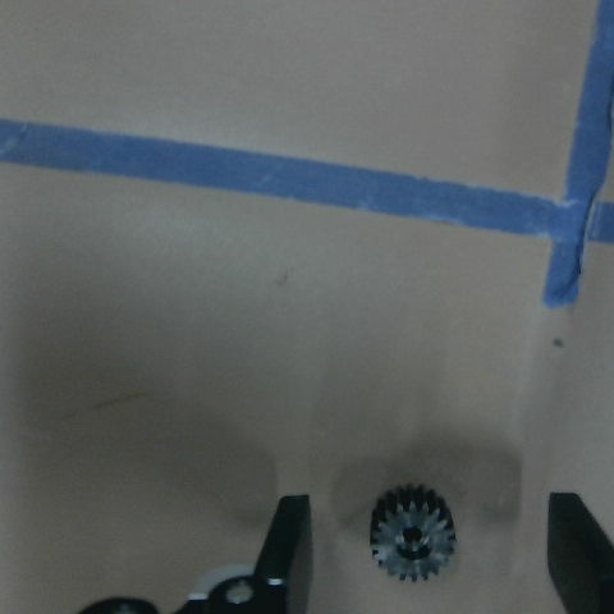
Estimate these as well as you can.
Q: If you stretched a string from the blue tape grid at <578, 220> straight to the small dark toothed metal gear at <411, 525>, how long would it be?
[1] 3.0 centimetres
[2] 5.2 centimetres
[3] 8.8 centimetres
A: [3]
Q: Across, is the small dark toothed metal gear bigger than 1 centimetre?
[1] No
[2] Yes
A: [2]
